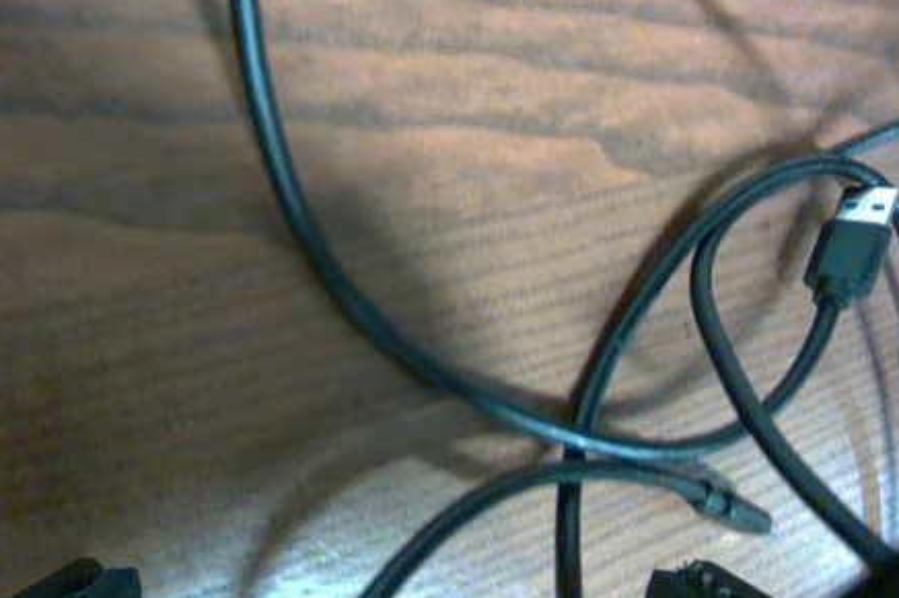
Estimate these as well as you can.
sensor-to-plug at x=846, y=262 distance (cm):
17
